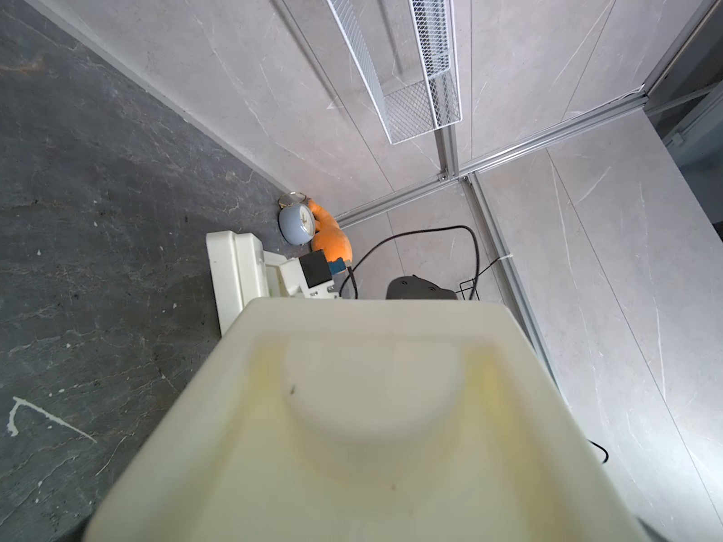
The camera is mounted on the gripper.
point (73,417) observed depth = 255 mm.
point (118,247) → point (263,80) length = 338 mm.
viewer distance to point (691,197) = 744 mm.
viewer distance to point (118,247) = 324 mm.
point (39,498) to point (165,266) straight line = 216 mm.
point (275,23)–point (691,197) distance = 1011 mm.
more distant: point (165,266) or point (263,80) = Point (263,80).
depth reading for point (39,498) = 226 mm.
